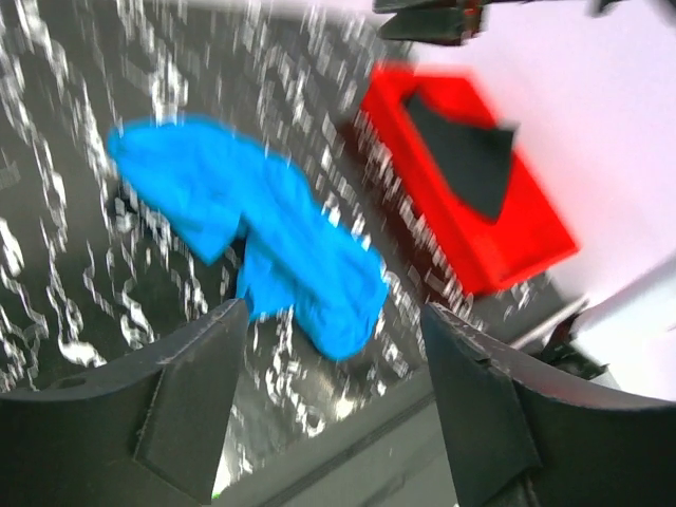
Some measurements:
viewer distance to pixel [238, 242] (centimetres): 53
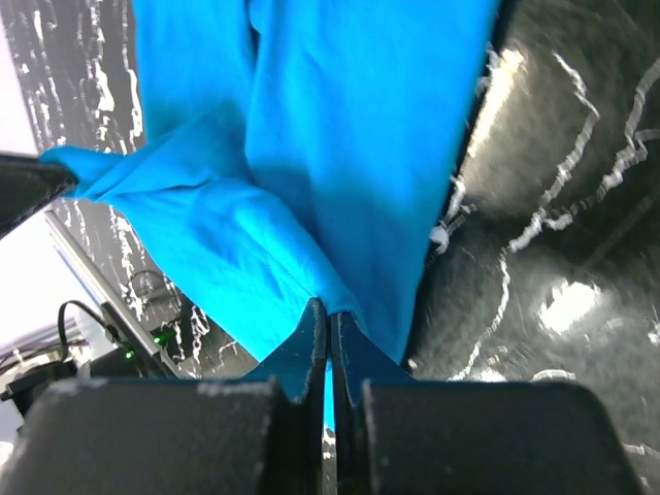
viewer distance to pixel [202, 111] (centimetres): 22
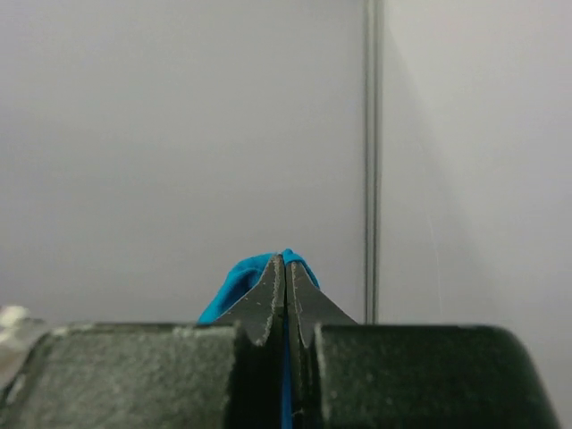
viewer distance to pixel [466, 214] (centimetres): 62
